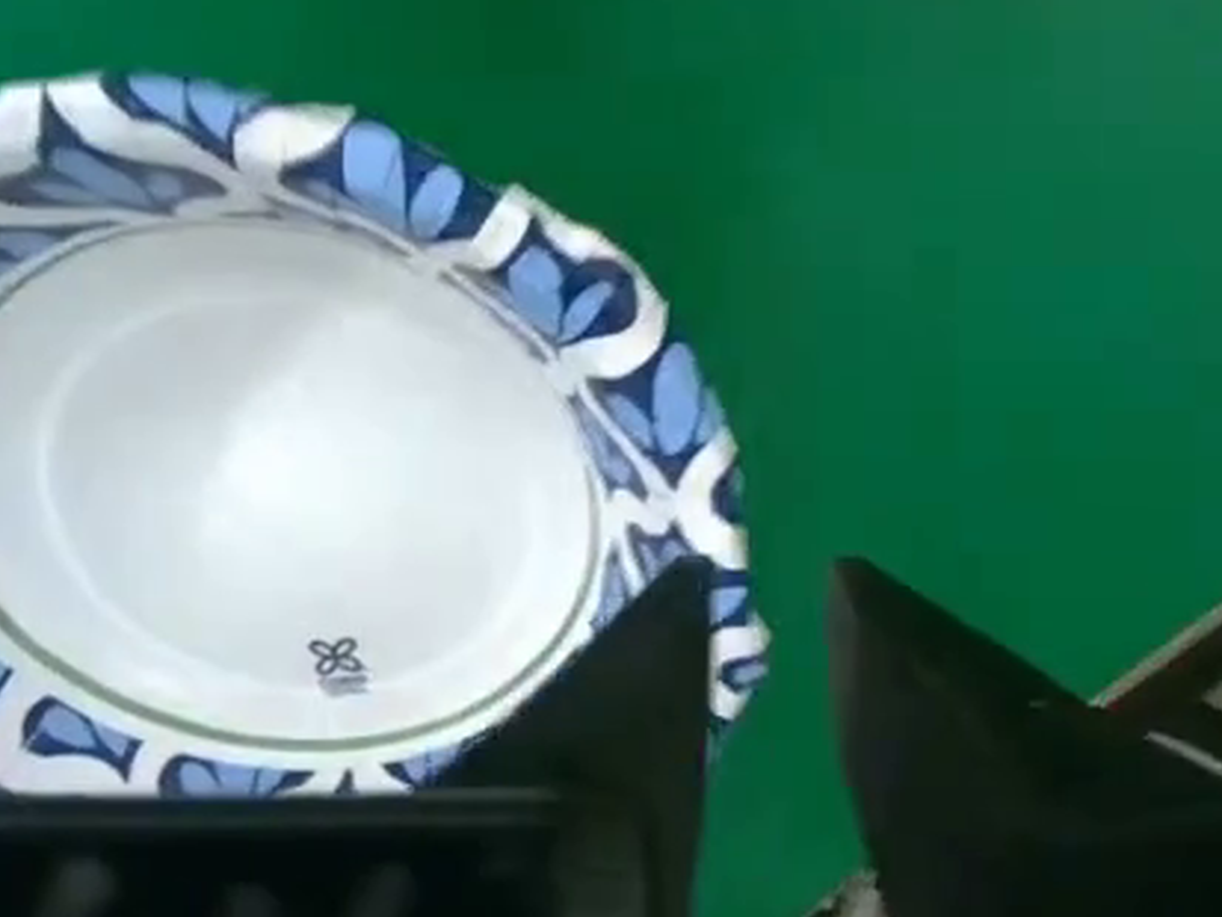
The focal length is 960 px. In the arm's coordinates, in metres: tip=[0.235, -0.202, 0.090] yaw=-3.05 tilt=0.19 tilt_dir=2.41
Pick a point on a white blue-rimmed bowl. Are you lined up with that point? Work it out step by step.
White blue-rimmed bowl: at (232, 445)
Going straight down, the gripper lands at: (706, 397)
Error right in the picture ~ -0.095 m
Error up in the picture ~ -0.032 m
Picture right, in the arm's axes = (cos(yaw), sin(yaw)) = (cos(-3.05), sin(-3.05)) = (-0.996, -0.091)
Picture up, in the arm's axes = (-sin(yaw), cos(yaw)) = (0.091, -0.996)
Move = error right * picture right + error up * picture up = -0.095 * (-0.996, -0.091) + (-0.032) * (0.091, -0.996) = (0.092, 0.041) m
Target = tip + move = (0.235, -0.202) + (0.092, 0.041) = (0.327, -0.161) m
Distance to move = sqrt(0.092**2 + 0.041**2) = 0.101 m
Lined up (within 0.02 m)? 0.101 >= 0.02, so no
